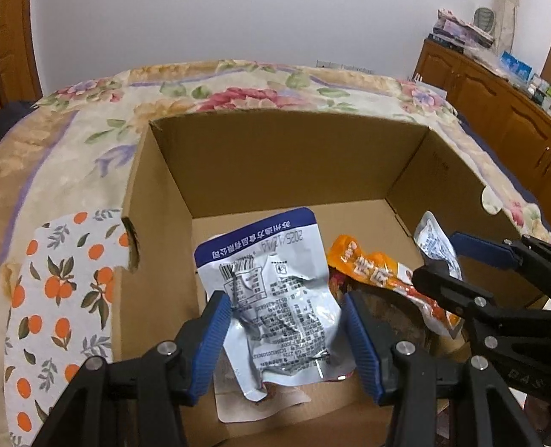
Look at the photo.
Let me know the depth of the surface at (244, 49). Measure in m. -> Approximately 1.296 m.
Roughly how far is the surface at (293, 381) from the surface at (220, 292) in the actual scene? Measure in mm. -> Approximately 54 mm.
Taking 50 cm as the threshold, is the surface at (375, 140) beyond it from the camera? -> Nope.
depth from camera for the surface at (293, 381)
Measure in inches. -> Approximately 4.1 in.
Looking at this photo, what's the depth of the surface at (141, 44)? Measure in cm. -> Approximately 109.0 cm.
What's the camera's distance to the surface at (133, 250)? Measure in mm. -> Approximately 132 mm.
